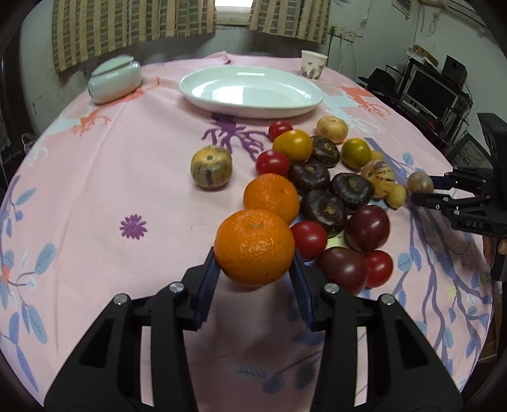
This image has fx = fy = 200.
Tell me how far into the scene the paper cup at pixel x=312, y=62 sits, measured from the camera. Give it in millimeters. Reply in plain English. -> The paper cup at pixel x=312, y=62 appears at a camera distance of 390 millimeters.
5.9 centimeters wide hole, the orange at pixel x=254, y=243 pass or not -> Yes
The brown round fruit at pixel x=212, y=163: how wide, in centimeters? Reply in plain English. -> The width of the brown round fruit at pixel x=212, y=163 is 3.7 centimeters.
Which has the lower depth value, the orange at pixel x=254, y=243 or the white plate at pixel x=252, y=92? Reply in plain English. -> Between the orange at pixel x=254, y=243 and the white plate at pixel x=252, y=92, the one that comes first in depth is the orange.
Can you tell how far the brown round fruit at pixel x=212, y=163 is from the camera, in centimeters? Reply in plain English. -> Relative to the camera, the brown round fruit at pixel x=212, y=163 sits at a depth of 16.1 centimeters.
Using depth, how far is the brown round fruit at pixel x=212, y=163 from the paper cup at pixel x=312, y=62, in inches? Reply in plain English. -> The 3D distance between the brown round fruit at pixel x=212, y=163 and the paper cup at pixel x=312, y=62 comes to 17.3 inches.
